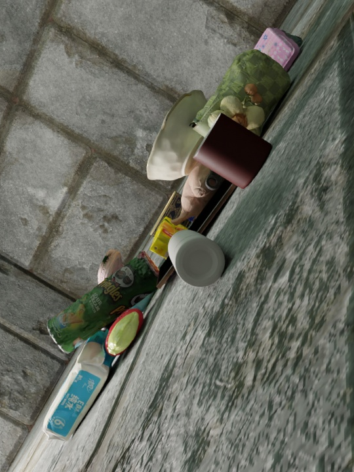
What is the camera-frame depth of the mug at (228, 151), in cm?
84.5
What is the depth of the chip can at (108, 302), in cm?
107.9
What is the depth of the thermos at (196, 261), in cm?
73.1
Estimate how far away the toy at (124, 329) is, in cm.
103.7
